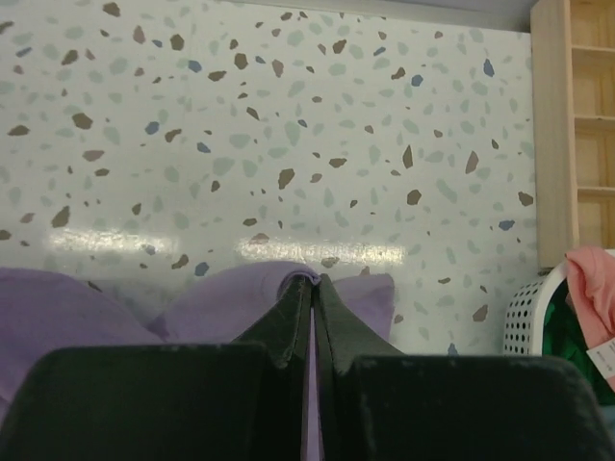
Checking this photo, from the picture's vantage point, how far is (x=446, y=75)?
43.2 cm

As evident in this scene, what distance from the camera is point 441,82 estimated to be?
430mm

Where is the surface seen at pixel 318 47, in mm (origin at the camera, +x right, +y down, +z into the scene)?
(12, -204, 424)

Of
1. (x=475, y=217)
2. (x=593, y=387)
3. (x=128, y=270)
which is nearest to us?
(x=593, y=387)

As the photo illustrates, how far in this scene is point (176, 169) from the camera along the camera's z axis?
396 mm

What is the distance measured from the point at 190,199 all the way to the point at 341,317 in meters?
0.328

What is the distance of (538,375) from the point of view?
32 mm

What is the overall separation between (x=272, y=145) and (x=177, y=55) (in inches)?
5.61

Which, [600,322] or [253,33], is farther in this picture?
[253,33]

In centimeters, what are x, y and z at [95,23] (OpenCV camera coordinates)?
(-22.6, -22.1, 40.8)

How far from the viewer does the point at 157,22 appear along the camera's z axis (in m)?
0.414

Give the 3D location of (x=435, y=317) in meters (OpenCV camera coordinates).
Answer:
(0.136, 0.092, 0.398)

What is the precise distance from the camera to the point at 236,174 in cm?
40.0

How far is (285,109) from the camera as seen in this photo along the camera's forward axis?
0.413 m

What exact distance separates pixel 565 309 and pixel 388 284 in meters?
0.161

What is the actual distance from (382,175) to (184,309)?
0.808 ft

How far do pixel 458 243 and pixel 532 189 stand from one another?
11.0 cm

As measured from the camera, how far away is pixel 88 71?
1.317 ft

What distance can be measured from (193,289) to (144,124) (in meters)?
0.180

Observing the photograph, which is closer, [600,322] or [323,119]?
[600,322]

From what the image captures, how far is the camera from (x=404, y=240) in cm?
40.6

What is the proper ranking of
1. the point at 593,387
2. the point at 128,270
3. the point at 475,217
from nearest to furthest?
the point at 593,387 < the point at 128,270 < the point at 475,217

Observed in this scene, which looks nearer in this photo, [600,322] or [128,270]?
[600,322]
